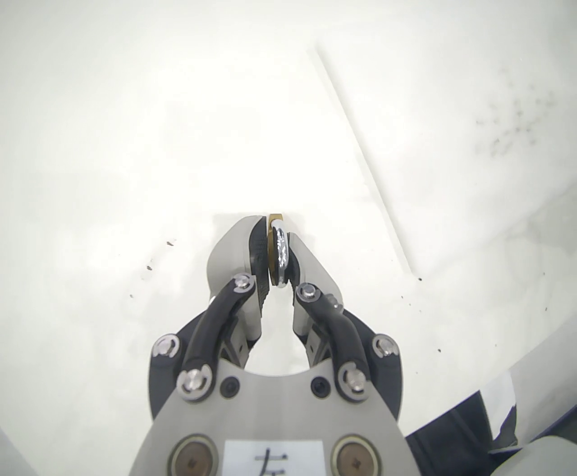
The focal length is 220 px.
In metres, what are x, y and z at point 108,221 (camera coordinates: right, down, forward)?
(-0.122, -0.012, 0.149)

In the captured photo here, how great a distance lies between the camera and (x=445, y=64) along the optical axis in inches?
6.32

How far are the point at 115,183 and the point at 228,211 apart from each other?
8.1cm

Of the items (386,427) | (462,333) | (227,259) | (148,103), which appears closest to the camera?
(386,427)

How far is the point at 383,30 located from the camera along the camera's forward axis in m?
0.154

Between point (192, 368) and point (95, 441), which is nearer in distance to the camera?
point (192, 368)

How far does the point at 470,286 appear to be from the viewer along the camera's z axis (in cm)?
18.3

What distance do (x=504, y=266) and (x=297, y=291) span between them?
222 mm

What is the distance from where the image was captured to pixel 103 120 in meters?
0.142

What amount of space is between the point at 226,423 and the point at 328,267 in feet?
0.424

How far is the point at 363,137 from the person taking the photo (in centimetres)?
16.0

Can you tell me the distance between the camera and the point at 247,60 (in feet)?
0.485

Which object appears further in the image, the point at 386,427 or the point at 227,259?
the point at 227,259

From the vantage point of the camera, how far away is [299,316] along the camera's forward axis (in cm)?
8.7

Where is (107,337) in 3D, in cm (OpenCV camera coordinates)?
(-13.2, 7.5, 15.6)

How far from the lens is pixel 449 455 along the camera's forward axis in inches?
16.15

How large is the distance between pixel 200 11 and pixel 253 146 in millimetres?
104

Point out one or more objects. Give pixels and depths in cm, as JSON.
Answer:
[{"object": "silver shackle", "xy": [280, 258], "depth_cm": 10.6}]
